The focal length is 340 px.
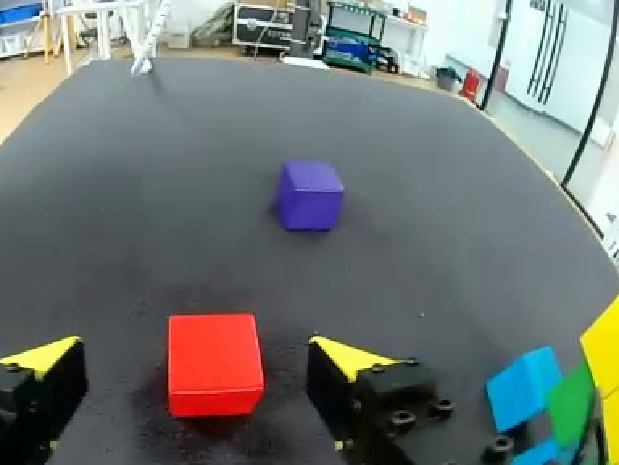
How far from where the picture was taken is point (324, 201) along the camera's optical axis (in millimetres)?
192

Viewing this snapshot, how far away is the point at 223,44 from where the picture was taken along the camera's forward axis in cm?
338.3

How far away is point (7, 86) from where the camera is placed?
6.443 ft

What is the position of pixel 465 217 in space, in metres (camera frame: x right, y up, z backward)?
(0.131, 0.011, -0.263)

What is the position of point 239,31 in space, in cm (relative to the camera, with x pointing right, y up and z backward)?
(-60.0, 207.8, -304.6)

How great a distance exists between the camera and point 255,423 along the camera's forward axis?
0.115 metres

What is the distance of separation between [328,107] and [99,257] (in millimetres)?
293

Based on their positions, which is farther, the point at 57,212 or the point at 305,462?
the point at 57,212

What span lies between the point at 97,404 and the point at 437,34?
5284mm

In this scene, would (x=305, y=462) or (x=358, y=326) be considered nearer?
(x=305, y=462)

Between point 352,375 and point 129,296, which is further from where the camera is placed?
point 129,296

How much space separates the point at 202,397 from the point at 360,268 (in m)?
0.118

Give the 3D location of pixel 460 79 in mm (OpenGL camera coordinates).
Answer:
(2300, 2058, -4203)

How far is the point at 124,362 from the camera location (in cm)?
11.6

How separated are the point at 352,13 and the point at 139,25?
107.55 inches

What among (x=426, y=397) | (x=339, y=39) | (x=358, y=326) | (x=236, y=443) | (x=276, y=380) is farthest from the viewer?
(x=339, y=39)

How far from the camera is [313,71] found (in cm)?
46.4

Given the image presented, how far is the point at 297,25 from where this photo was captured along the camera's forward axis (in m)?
2.131

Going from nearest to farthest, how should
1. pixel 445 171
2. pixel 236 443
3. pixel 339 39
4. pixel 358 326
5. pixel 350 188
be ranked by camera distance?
pixel 236 443
pixel 358 326
pixel 350 188
pixel 445 171
pixel 339 39

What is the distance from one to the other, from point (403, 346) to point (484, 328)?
6.3 cm

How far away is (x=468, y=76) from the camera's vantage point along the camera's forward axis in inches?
153.24

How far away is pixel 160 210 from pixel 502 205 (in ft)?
0.995

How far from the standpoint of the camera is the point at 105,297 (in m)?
0.134
